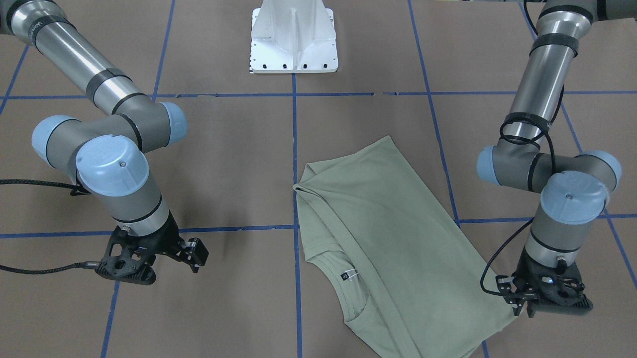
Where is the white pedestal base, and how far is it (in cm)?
(287, 36), 97.6 cm
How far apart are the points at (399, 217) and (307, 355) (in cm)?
37.6
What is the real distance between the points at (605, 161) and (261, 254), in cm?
68.7
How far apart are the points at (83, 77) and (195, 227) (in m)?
0.386
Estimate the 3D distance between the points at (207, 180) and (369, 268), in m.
0.459
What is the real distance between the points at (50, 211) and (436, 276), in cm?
92.4
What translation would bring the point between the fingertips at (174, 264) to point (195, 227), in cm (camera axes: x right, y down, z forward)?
-0.7, -5.6, 13.4
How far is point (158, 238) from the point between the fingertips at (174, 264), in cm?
15.9
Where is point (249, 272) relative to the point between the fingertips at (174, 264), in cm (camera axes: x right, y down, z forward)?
13.0, 4.1, 9.6
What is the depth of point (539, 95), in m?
0.655
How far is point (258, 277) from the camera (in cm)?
78.1
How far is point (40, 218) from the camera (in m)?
0.816
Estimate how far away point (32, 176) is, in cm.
85.6
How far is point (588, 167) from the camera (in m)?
0.561
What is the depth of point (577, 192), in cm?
48.8
